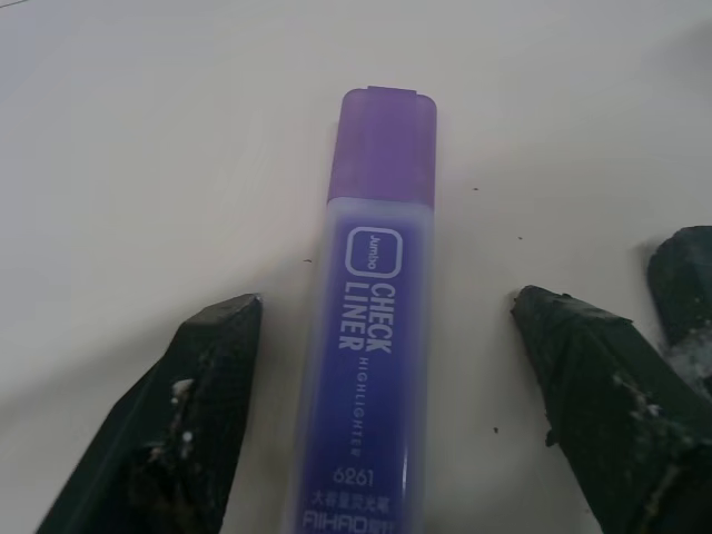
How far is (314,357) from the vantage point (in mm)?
89

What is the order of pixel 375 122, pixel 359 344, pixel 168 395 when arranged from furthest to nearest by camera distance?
pixel 375 122 → pixel 359 344 → pixel 168 395

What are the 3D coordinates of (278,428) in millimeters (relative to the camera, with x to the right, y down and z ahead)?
(-17, 35, 96)

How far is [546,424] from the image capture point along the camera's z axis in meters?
0.097

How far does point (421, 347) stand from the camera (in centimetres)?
9.0

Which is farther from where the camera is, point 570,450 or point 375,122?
point 375,122

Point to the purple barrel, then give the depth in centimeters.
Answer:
(373, 333), 8.9 centimeters

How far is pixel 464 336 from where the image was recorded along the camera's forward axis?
105 millimetres

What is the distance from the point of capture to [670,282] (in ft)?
0.331

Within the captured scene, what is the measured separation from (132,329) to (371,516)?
7.1 cm

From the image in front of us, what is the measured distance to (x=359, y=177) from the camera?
10.5 centimetres

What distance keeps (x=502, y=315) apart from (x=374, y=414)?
0.044 m

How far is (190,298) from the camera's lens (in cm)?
11.0

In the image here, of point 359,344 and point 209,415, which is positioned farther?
point 359,344

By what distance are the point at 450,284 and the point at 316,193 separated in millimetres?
44

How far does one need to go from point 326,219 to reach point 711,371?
0.086 m

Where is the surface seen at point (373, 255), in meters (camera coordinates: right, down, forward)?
(0.004, -0.003, 0.096)

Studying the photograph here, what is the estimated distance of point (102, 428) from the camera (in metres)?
0.061
